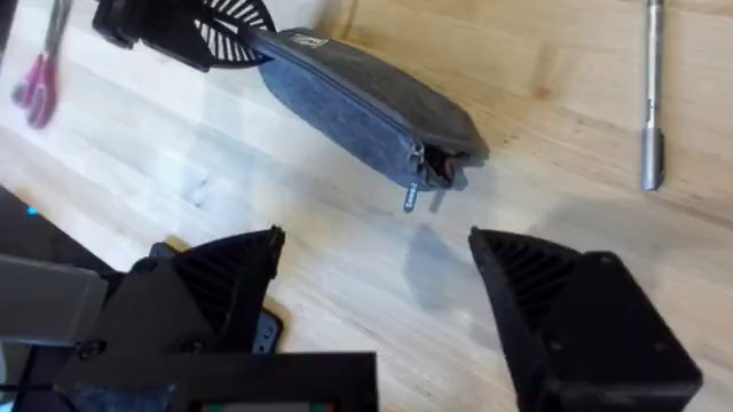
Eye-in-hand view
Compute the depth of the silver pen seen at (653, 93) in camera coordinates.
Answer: About 307mm.
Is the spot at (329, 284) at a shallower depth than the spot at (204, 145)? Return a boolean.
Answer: True
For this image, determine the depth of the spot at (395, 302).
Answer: About 392mm.
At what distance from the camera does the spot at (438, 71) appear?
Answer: About 380mm.
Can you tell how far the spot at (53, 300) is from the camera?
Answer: About 311mm.
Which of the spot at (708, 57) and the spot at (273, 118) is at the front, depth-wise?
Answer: The spot at (708, 57).
